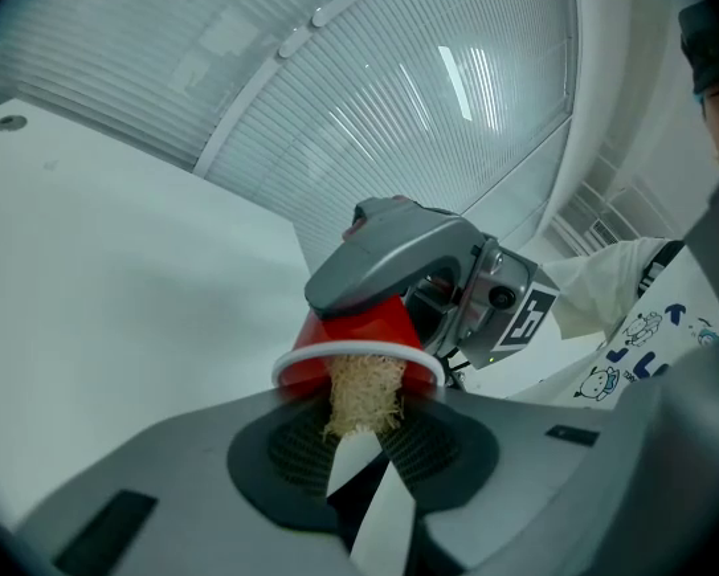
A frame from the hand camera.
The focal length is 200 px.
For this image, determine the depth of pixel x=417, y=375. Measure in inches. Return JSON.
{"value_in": 3.5}
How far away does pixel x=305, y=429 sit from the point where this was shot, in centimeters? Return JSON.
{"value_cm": 7.0}
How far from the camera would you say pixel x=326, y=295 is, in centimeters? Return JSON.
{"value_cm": 7.8}
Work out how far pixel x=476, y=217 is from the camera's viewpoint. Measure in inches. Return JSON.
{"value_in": 42.8}
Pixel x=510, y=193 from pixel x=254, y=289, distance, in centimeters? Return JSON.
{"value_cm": 150.1}
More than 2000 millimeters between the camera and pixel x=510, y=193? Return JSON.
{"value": false}
